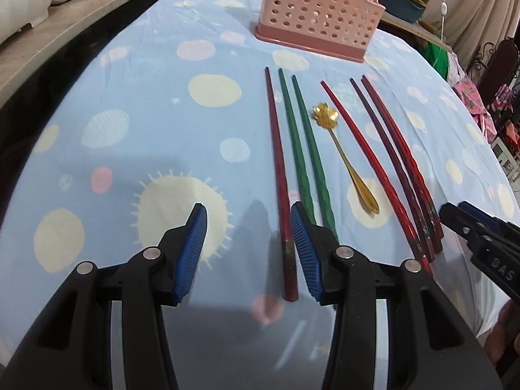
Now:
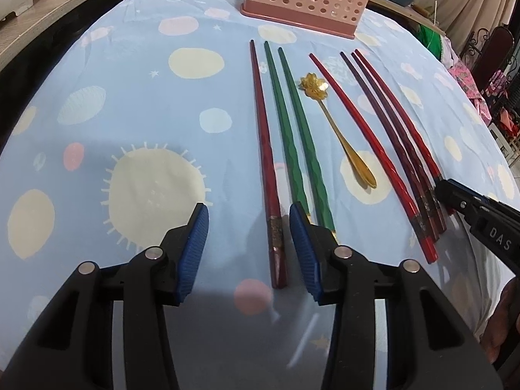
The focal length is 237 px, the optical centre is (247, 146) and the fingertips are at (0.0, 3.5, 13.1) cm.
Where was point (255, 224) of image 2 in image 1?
[271, 247]
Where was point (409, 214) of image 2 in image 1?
[408, 236]
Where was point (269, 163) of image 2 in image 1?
[284, 191]
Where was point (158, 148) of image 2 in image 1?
[183, 175]
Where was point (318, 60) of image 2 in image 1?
[329, 88]
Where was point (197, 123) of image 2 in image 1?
[218, 152]
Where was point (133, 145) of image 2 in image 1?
[159, 171]
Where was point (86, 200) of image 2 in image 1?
[116, 222]
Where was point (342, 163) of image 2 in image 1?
[349, 190]
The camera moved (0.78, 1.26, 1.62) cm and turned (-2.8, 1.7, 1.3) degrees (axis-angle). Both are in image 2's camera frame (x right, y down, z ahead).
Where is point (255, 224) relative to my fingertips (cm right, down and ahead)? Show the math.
Same point in image 1: (271, 247)
Lens distortion: too large to triangulate
Depth by eye ≈ 12.7 cm
Right of the camera ≈ 0.4 cm
Down from the camera ≈ 4.4 cm
From the fingertips = (right, down, depth) − fingertips = (0.4, 4.4, 12.7) − (0.0, 3.5, 13.1) = (0.4, 0.9, -0.4) cm
Between the fingers? yes
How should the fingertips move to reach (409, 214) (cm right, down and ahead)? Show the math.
Same point in image 1: (408, 236)
Lens distortion: too large to triangulate
Depth by eye ≈ 14.0 cm
Right of the camera ≈ 12.0 cm
Down from the camera ≈ 5.0 cm
From the fingertips = (right, down, depth) − fingertips = (12.0, 5.0, 14.0) − (0.0, 3.5, 13.1) = (12.0, 1.5, 0.9) cm
Between the fingers? no
